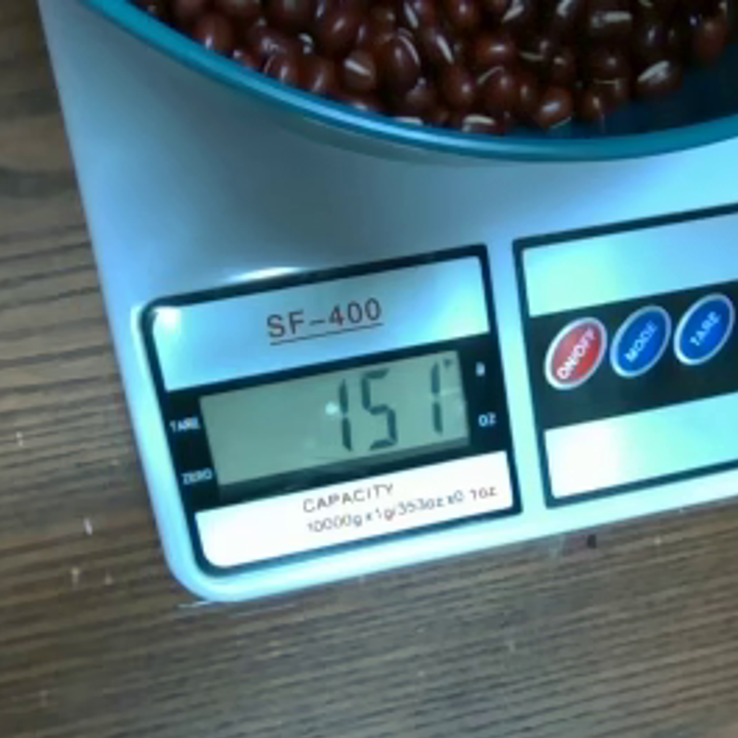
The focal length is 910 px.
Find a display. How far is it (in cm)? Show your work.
Location: (369, 413)
Opposite edges: (210, 442), (462, 396)
Size in the image = sqrt((462 - 210)**2 + (442 - 396)**2) = 256 px
Real size ~ 5.2 cm
Distance = focal length * real size / size in the image = 910 * 5.2 / 256 = 18.5 cm
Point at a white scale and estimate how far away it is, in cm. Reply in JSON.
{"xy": [466, 357], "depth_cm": 18.5}
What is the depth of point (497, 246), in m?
0.181
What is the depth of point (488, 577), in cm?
21.0
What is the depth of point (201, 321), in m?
0.174
